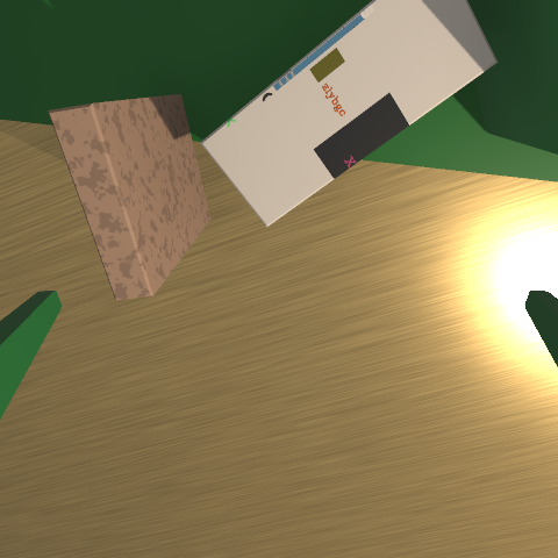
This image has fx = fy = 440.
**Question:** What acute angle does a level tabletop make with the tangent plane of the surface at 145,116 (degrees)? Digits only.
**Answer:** 90

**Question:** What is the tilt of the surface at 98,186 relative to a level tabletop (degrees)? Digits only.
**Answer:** 0

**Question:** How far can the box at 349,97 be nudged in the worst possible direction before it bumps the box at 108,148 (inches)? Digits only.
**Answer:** 1

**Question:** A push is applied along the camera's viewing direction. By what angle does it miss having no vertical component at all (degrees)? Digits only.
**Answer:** 65

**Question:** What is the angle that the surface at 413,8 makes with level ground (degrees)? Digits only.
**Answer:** 0

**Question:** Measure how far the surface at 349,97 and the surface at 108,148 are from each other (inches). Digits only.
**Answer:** 3

